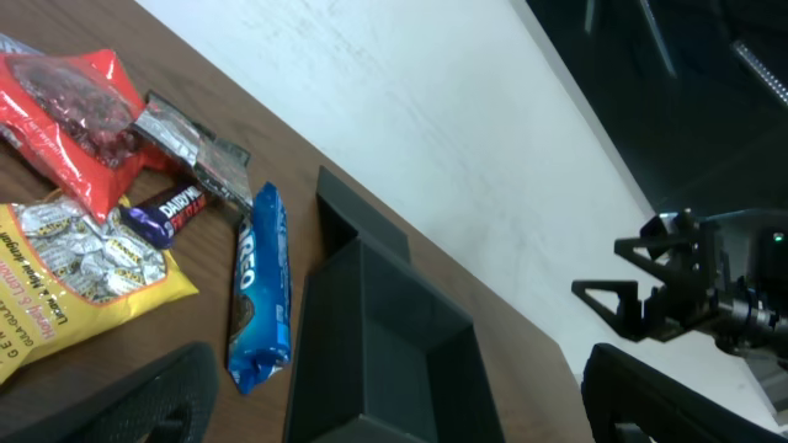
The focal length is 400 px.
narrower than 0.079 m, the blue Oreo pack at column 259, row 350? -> Yes.
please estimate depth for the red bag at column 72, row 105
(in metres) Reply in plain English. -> 0.251 m.
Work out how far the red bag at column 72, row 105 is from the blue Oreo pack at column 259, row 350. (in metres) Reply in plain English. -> Approximately 0.199 m.
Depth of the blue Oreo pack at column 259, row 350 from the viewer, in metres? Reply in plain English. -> The depth is 0.278 m.
